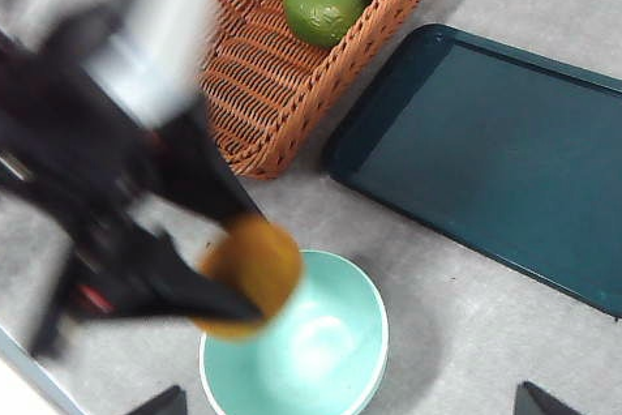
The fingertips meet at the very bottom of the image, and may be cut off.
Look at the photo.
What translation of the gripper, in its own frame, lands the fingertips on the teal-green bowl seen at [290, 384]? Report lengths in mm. 42 to the left, 151 down and 239 forward
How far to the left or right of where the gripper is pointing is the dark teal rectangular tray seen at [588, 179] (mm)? 162 to the right
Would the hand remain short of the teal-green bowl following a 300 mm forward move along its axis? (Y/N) N.
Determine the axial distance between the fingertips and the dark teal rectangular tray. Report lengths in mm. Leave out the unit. 290
